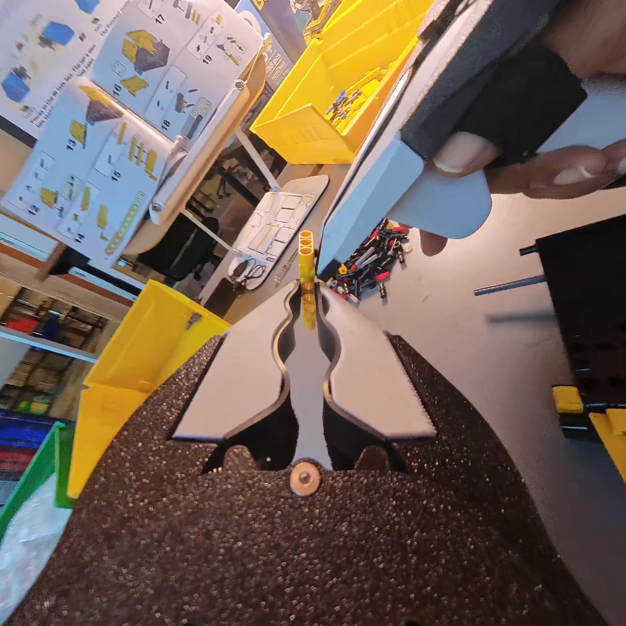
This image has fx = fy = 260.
**Question:** which is deeper the spot at pixel [252, 365] or the spot at pixel [303, 159]
**Answer:** the spot at pixel [303, 159]

**Question:** Note to self: check how much farther the spot at pixel [391, 247] is from the camera than the spot at pixel [552, 21].
**Answer:** 7.1 inches

**Question:** Camera-wise, the spot at pixel [53, 406] or the spot at pixel [12, 159], which is closer?
**Answer:** the spot at pixel [12, 159]

**Question:** depth of the spot at pixel [12, 101]
**Answer:** 11.6 inches

**Question:** In the actual world, the spot at pixel [12, 101] is how far from the spot at pixel [391, 247]?
**Answer:** 17.7 inches

